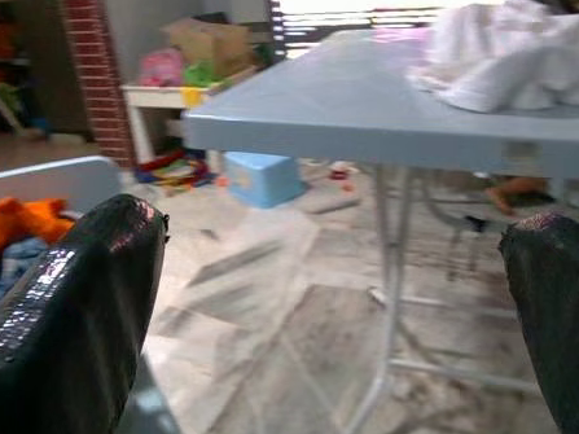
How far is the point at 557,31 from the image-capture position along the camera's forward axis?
0.55m

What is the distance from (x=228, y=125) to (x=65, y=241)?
0.57 meters

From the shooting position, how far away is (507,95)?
562mm

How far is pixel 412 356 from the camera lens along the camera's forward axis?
4.172ft

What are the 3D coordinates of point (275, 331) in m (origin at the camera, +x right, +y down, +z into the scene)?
(-0.038, 0.300, 1.392)

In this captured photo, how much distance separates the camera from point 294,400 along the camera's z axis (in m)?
1.18

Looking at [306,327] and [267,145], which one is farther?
[306,327]

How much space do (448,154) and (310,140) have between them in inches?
6.06

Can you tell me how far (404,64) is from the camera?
2.758 ft

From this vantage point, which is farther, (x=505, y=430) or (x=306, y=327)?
(x=306, y=327)

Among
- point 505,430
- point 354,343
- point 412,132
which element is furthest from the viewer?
point 354,343

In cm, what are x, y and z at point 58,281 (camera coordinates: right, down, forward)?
(-3.0, 0.8, 6.9)

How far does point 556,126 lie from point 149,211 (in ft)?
1.72

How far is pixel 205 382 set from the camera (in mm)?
1248

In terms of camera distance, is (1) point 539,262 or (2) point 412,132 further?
(2) point 412,132

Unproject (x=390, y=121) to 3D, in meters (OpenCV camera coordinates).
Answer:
(0.111, -0.105, 0.576)

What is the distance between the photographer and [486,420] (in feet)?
3.57

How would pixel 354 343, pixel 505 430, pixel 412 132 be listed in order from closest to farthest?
1. pixel 412 132
2. pixel 505 430
3. pixel 354 343

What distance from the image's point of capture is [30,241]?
0.62 meters

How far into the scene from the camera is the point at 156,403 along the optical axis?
83.6 centimetres

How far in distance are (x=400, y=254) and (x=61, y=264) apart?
0.99 metres

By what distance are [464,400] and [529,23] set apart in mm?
830

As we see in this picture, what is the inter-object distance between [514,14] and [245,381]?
37.63 inches
